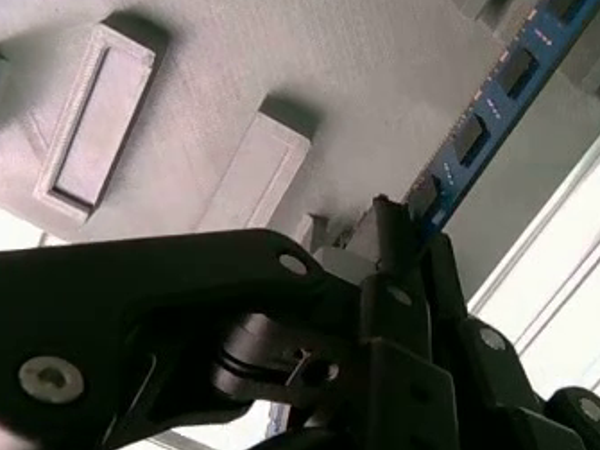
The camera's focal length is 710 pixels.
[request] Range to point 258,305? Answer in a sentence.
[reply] Seen from the camera, point 258,305 lies at a depth of 104 millimetres.
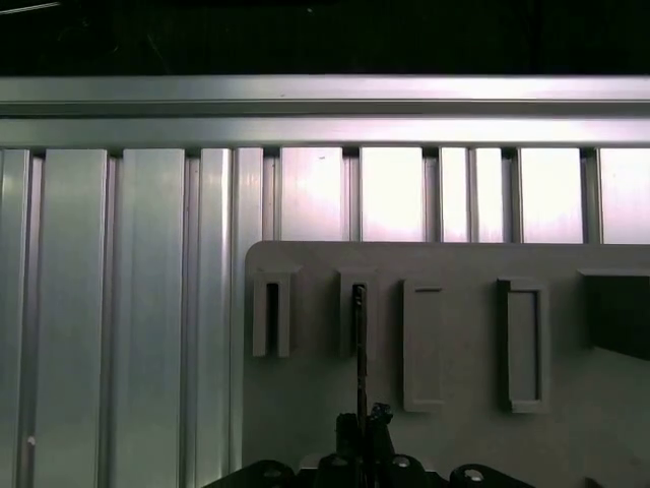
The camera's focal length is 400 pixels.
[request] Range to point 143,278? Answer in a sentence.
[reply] Seen from the camera, point 143,278 lies at a depth of 195 millimetres.
